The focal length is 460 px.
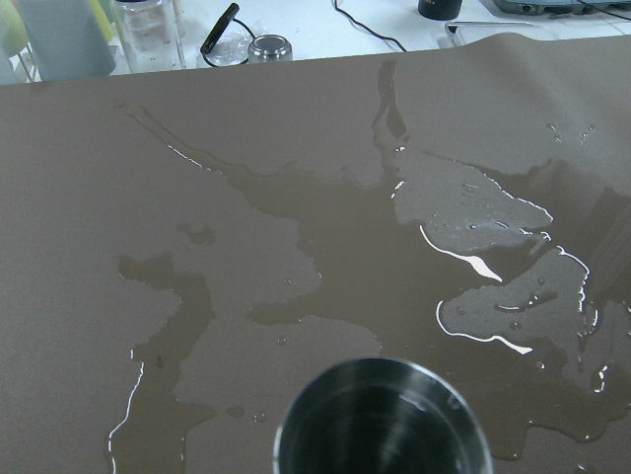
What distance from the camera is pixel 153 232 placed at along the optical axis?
299 mm

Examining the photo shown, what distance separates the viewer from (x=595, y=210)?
0.317m

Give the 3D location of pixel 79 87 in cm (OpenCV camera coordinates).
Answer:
(-21.4, -13.7, 41.3)

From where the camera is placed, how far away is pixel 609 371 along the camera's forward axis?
23.9 centimetres

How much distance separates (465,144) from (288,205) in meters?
0.156

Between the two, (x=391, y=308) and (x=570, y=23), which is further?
(x=570, y=23)

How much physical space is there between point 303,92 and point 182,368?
0.895 feet

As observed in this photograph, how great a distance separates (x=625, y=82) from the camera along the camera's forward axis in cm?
43.2

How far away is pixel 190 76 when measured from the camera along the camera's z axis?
0.429 metres

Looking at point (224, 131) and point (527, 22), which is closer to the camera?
point (224, 131)

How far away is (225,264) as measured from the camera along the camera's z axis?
0.927ft

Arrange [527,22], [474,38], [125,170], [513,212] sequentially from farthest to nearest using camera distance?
[527,22], [474,38], [125,170], [513,212]

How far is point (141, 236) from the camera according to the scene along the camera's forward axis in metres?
0.297

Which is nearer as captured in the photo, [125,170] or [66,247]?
[66,247]

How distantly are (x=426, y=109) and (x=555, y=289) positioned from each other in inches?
7.73

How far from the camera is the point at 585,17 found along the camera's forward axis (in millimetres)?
783

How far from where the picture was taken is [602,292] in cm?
27.1

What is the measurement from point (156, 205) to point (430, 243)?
0.611ft

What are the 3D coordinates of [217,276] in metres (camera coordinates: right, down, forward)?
(-0.059, 0.022, 0.276)

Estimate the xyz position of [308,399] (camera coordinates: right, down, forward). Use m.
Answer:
(-0.002, 0.039, 0.112)

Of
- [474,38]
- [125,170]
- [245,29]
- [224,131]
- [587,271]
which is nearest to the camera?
[587,271]

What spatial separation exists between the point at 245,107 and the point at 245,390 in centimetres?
25.5

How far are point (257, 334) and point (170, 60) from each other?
1.153ft
